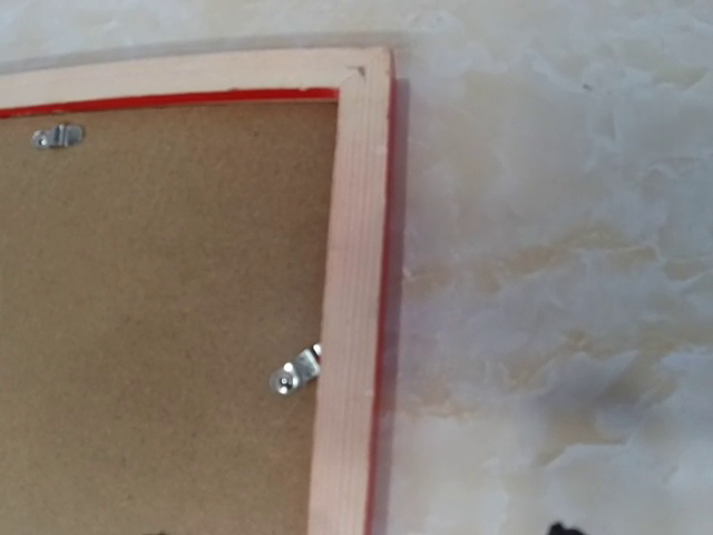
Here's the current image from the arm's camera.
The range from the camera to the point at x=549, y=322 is 17 cm.
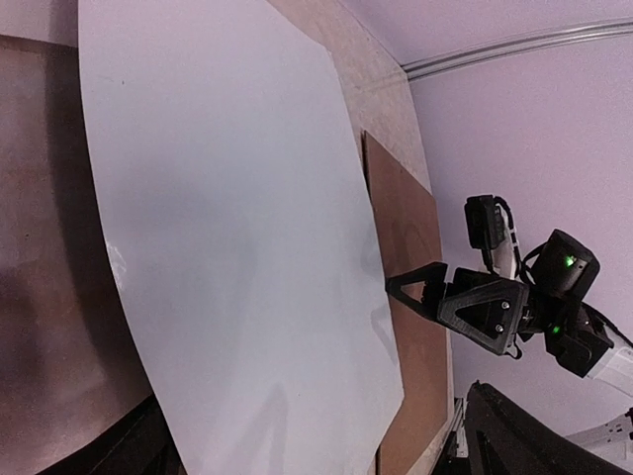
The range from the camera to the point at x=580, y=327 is 30 cm.
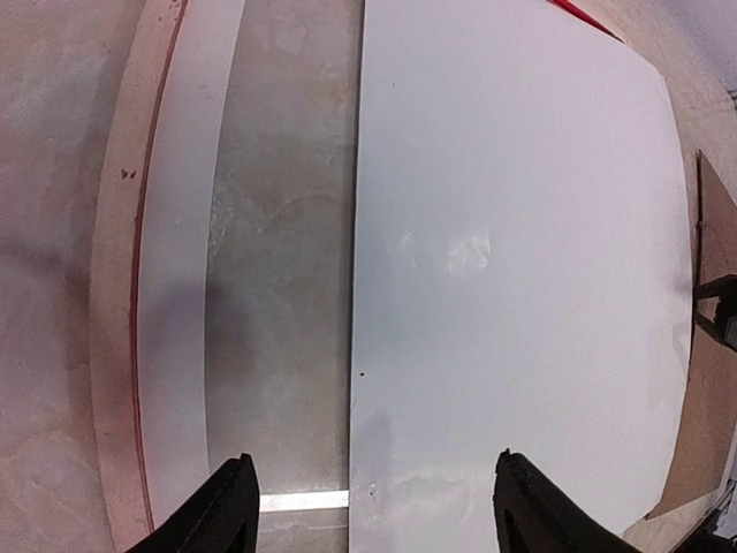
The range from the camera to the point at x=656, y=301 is 27 cm.
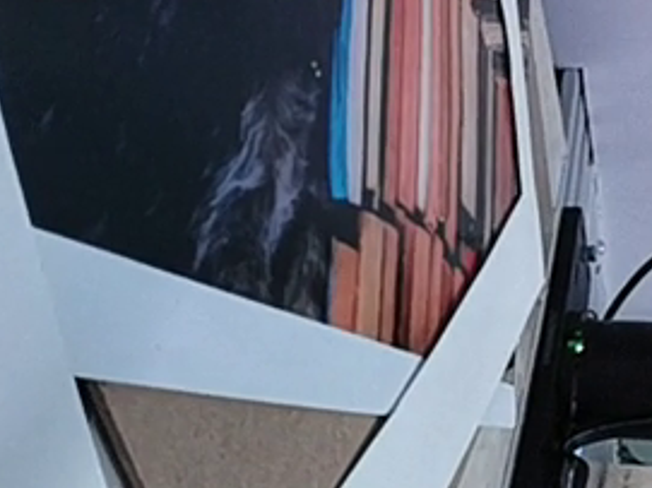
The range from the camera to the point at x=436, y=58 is 24 cm.
